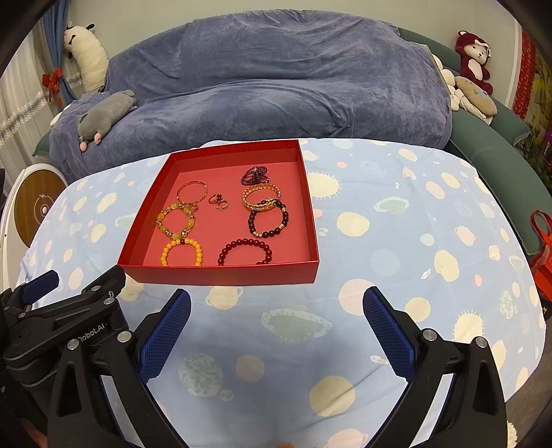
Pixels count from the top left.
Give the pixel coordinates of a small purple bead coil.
(255, 175)
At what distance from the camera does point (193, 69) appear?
89.7 centimetres
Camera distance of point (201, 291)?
23.9 centimetres
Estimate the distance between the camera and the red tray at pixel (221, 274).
21.5 centimetres
